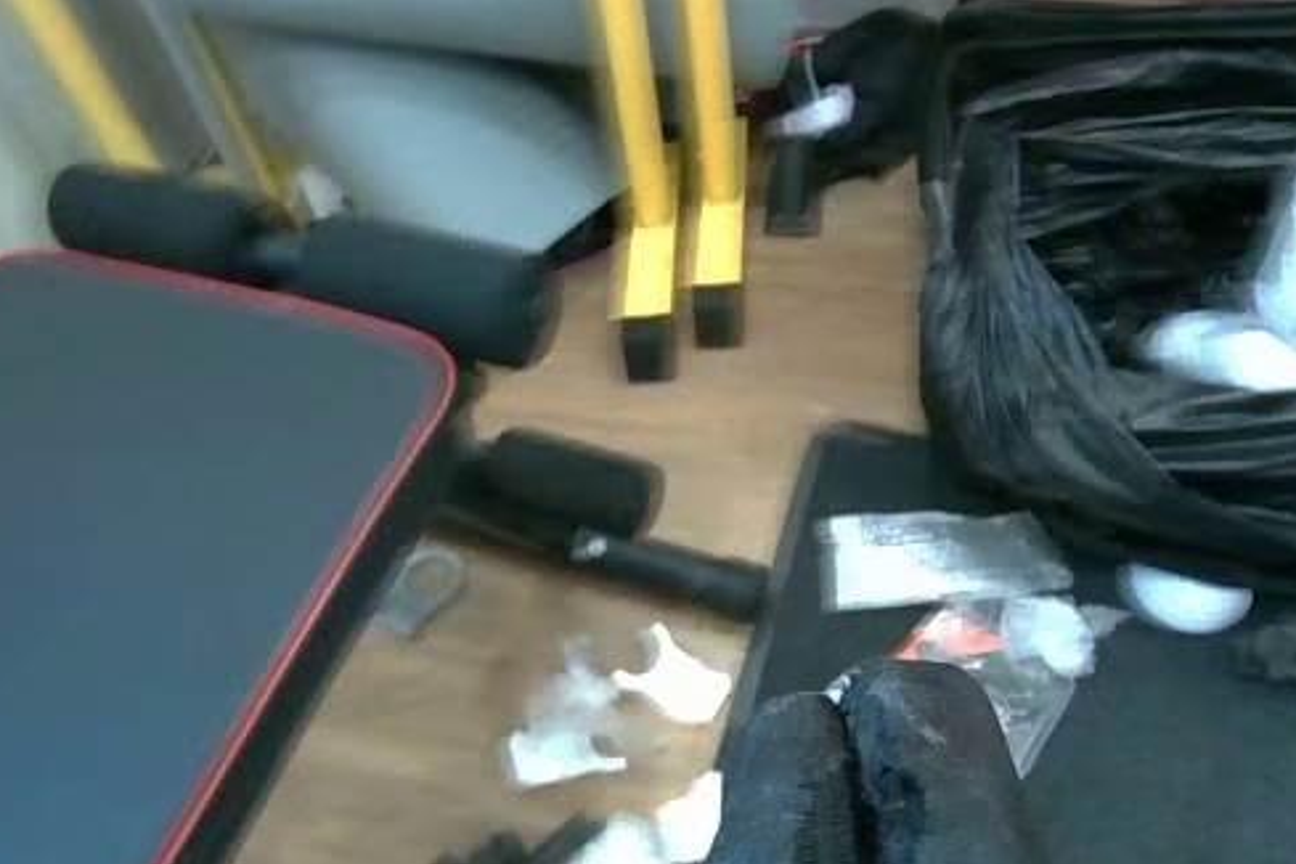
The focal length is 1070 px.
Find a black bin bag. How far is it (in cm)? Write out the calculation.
Position in the image: (1109, 155)
Endpoints: (1255, 5), (1262, 586)
Size in the image = √((1262 - 1255)² + (586 - 5)²) = 581 px
True size ≈ 45.2 cm
Depth = focal length × true size / size in the image = 1070 × 45.2 / 581 = 83.2 cm
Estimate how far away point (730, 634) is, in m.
0.864
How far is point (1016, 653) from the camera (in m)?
0.825
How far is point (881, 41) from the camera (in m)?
1.152
